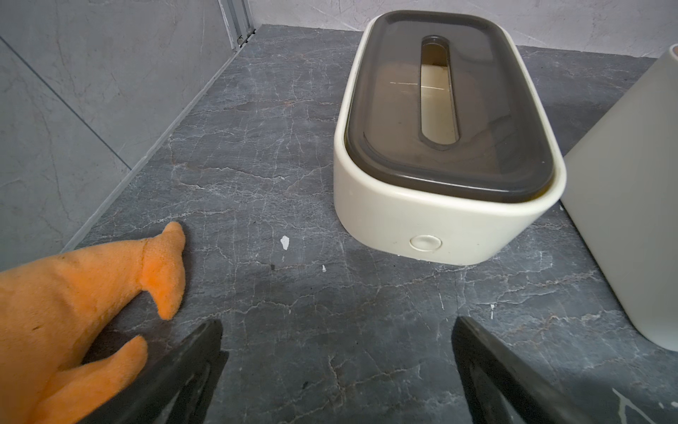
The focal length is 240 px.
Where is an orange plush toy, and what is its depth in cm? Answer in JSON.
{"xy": [64, 293], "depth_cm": 11.7}
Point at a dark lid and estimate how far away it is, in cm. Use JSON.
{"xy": [474, 152], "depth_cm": 12.4}
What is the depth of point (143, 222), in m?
0.182
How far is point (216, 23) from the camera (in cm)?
36.9
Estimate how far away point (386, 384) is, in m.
0.126
